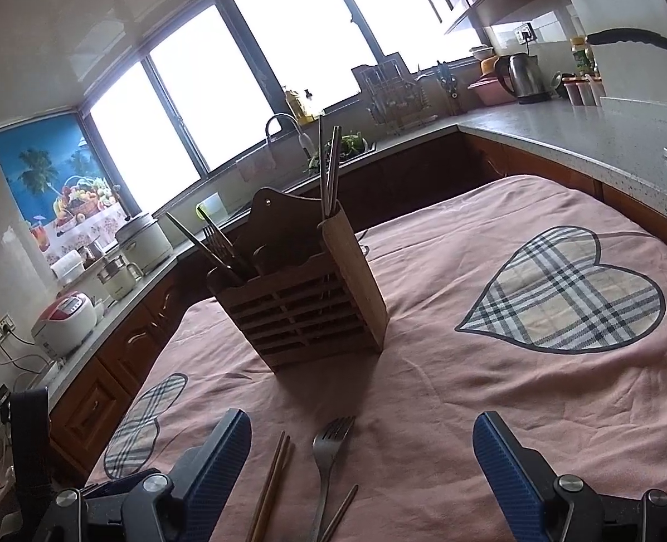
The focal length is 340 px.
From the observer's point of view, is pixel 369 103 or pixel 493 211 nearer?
pixel 493 211

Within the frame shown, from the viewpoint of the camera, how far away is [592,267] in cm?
26.4

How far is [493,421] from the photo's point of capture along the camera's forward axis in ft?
0.32

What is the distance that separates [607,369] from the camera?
0.17 metres

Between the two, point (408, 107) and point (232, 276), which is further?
point (408, 107)

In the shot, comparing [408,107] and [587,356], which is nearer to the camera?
[587,356]

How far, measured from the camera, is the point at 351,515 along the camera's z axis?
18.5 centimetres

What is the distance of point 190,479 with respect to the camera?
74mm

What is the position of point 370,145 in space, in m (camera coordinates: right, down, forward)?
(0.173, -0.632, 1.635)

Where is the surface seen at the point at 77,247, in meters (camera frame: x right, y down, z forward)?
(-1.622, -0.220, 1.734)

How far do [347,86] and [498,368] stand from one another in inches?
79.22

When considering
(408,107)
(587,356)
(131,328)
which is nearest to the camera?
(587,356)

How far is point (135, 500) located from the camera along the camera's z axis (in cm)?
6.1

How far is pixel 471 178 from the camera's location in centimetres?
128.6

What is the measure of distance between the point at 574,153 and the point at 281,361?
0.53 metres

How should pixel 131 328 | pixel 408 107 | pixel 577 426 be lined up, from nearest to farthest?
pixel 577 426
pixel 131 328
pixel 408 107

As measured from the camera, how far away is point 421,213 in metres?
0.61

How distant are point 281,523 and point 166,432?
24.5 centimetres

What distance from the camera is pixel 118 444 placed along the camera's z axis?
400 millimetres

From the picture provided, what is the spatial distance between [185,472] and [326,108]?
6.841ft

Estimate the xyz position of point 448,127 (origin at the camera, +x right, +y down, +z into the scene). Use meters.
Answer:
(0.433, -0.579, 1.216)

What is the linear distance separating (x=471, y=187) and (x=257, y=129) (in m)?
1.40

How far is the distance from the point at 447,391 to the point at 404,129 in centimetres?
160.0
